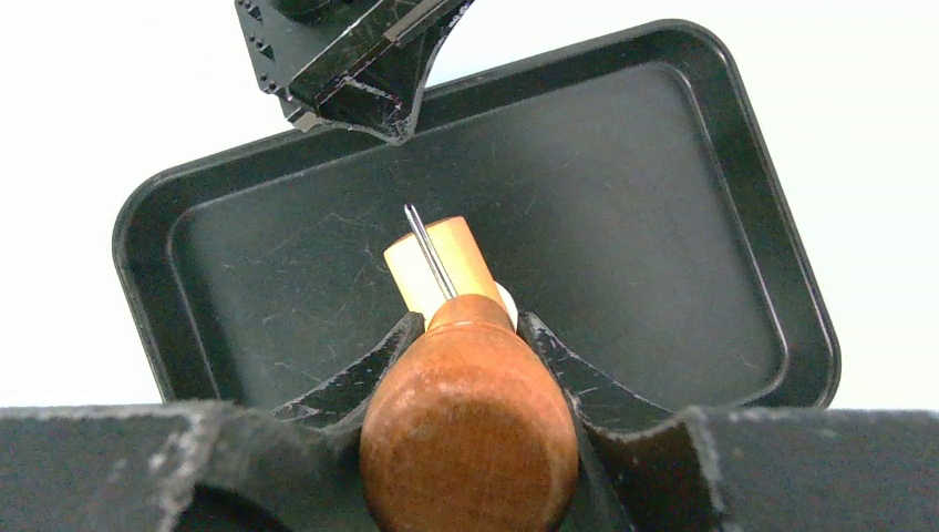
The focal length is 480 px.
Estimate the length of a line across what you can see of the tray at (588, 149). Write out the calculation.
Physical size ≈ 33.8 cm
Edges: (160, 385), (783, 200)
Apparent size = √((783 - 160)² + (385 - 200)²) = 650 px
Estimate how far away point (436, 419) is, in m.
0.064
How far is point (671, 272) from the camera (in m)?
0.282
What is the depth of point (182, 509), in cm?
3.3
